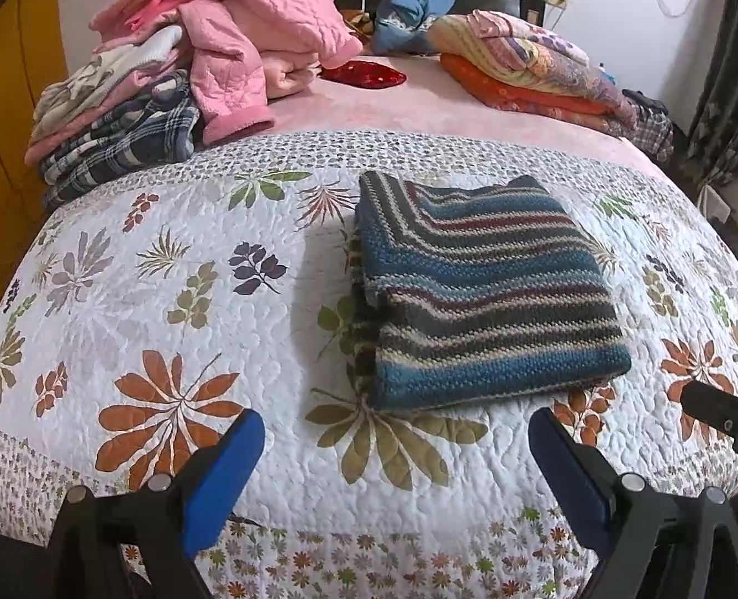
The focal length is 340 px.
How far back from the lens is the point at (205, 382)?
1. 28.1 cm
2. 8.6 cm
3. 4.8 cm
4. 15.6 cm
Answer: 1
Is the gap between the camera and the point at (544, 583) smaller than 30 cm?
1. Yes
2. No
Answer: 1
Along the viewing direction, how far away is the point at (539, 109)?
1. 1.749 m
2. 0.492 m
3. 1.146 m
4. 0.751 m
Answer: 4
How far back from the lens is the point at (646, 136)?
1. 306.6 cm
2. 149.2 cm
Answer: 2
